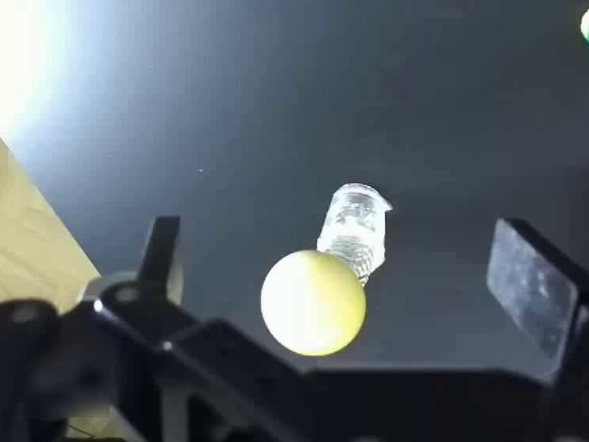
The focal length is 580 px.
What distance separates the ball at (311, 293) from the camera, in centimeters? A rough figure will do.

Its depth is about 38 centimeters.

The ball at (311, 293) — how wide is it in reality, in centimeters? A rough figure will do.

Somewhere near 7 centimeters.

